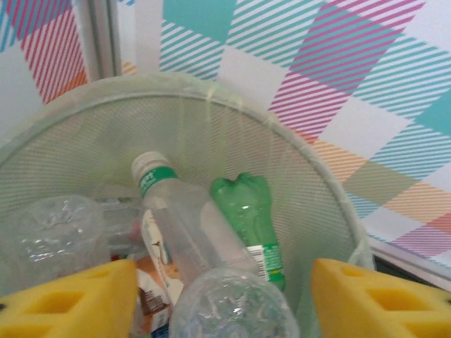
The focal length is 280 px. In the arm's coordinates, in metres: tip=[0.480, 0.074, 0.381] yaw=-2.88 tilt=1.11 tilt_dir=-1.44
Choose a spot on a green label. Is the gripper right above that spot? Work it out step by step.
Green label: at (160, 172)
Spot straight below the gripper: (193, 307)
Gap right in the image: about -0.027 m
Gap up in the image: about 0.127 m
Image right, in the arm's axes = (cos(yaw), sin(yaw)) = (cos(-2.88), sin(-2.88)) = (-0.966, -0.259)
Image up, in the arm's axes = (-sin(yaw), cos(yaw)) = (0.259, -0.966)
Move = gap right * image right + gap up * image up = -0.027 * (-0.966, -0.259) + 0.127 * (0.259, -0.966) = (0.059, -0.116) m
Goal = tip + move = (0.480, 0.074) + (0.059, -0.116) = (0.539, -0.042) m
Distance to move = sqrt(0.059^2 + (-0.116)^2) = 0.130 m
Lined up (within 0.02 m)? 0.130 >= 0.02, so no
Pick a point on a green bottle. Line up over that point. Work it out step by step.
Green bottle: at (243, 200)
Spot straight below the gripper: (193, 307)
Gap right in the image: about 0.052 m
Gap up in the image: about 0.104 m
Image right, in the arm's axes = (cos(yaw), sin(yaw)) = (cos(-2.88), sin(-2.88)) = (-0.966, -0.259)
Image up, in the arm's axes = (-sin(yaw), cos(yaw)) = (0.259, -0.966)
Move = gap right * image right + gap up * image up = 0.052 * (-0.966, -0.259) + 0.104 * (0.259, -0.966) = (-0.023, -0.114) m
Goal = tip + move = (0.480, 0.074) + (-0.023, -0.114) = (0.457, -0.040) m
Distance to move = sqrt((-0.023)^2 + (-0.114)^2) = 0.116 m
Lined up before the move (within 0.02 m)? 0.116 >= 0.02, so no
